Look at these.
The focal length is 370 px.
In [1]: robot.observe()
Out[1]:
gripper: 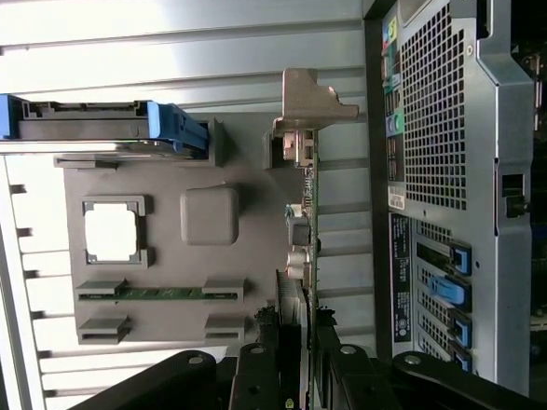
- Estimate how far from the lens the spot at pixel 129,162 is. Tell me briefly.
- It's roughly 327 millimeters from the lens.
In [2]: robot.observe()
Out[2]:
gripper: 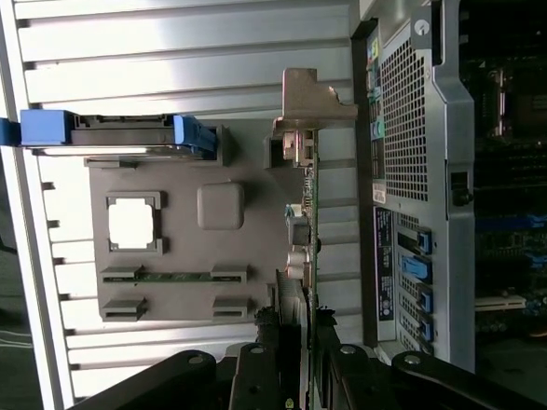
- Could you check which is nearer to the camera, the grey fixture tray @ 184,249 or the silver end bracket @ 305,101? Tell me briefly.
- The silver end bracket, I think.
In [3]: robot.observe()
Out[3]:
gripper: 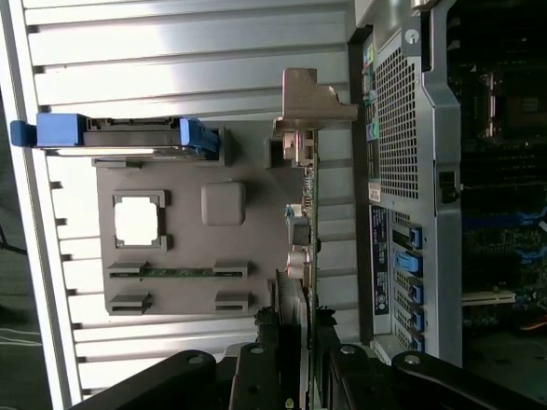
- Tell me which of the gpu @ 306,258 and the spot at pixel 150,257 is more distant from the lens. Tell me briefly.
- The spot at pixel 150,257 is the farther one.
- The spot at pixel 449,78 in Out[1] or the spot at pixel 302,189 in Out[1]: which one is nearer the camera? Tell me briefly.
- The spot at pixel 449,78 in Out[1] is closest.
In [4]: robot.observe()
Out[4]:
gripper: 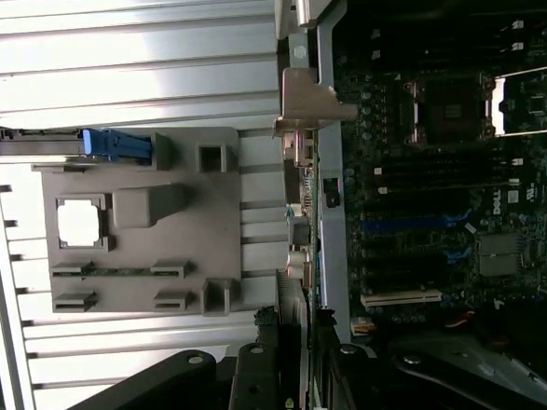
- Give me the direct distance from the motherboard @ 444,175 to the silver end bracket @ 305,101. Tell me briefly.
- Best guess: 318 millimeters.
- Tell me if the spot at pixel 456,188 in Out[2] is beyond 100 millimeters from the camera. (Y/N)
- Y.
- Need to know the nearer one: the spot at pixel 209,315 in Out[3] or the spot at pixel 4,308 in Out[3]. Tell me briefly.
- the spot at pixel 209,315 in Out[3]
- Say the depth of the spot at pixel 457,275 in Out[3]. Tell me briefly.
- It's roughly 230 millimeters from the lens.
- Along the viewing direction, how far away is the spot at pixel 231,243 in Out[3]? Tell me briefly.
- 394 millimeters from the camera.
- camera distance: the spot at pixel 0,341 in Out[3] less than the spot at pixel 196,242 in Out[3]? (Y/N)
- N.
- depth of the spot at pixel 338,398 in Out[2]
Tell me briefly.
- About 90 millimeters.
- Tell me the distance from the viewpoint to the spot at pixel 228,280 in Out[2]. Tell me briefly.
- That's 359 millimeters.
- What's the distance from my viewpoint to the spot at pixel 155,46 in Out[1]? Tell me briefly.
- 319 millimeters from the camera.
